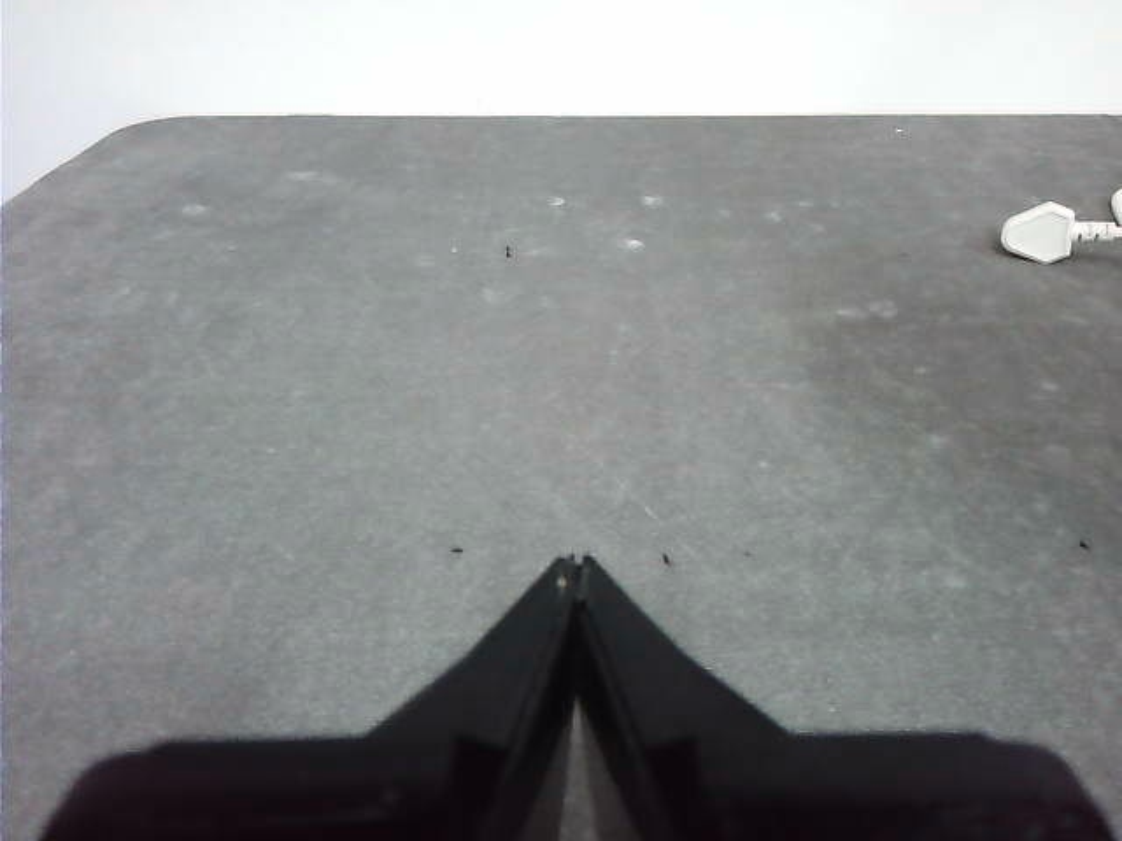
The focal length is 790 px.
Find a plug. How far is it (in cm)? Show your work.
Location: (1049, 230)
Edge pixels: (1058, 204), (1069, 258)
Apparent span = √((1069 − 1058)² + (258 − 204)²) = 55 px
Real span ≈ 3.1 cm
Depth = focal length × real span / apparent span = 790 × 3.1 / 55 = 44.5 cm
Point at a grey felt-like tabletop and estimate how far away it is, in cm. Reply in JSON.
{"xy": [351, 386], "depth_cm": 35.3}
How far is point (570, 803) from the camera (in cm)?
20.3
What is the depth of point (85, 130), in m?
0.675
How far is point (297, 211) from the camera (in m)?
0.510
